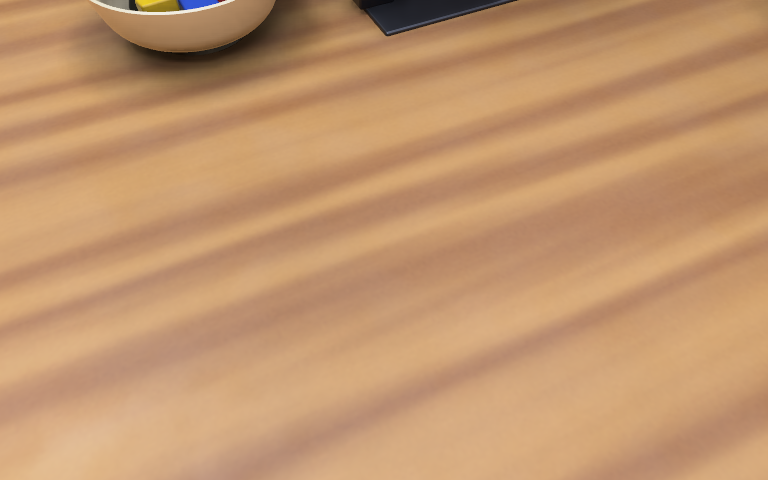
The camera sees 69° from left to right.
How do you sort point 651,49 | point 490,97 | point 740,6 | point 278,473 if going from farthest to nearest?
point 740,6, point 651,49, point 490,97, point 278,473

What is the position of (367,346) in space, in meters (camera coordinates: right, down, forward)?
(-0.008, 0.050, 0.263)

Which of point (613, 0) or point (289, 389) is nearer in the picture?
point (289, 389)

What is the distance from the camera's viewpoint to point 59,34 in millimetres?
416

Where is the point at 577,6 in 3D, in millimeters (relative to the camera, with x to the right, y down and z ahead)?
(152, -183, 441)

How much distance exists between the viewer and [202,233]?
11.93 inches

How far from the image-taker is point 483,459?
0.232m

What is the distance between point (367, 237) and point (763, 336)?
0.648 feet

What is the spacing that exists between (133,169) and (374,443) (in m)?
0.215

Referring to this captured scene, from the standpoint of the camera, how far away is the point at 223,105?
0.368 meters

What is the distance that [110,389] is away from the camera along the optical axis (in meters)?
0.250

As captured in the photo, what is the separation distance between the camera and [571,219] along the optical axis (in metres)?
0.310

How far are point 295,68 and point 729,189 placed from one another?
0.932 ft

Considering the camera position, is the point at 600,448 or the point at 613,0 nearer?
the point at 600,448

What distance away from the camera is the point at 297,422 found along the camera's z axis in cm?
24.1

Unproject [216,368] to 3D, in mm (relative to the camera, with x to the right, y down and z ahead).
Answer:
(-76, 58, 256)

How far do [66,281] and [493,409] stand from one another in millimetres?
218

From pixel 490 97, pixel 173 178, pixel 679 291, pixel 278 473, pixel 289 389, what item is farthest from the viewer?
pixel 490 97

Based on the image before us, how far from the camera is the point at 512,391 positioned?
24.9 centimetres

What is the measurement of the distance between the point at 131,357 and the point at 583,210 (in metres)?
0.244

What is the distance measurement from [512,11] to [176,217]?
298 mm

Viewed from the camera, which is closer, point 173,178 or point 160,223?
point 160,223

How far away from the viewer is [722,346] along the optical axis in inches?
10.36
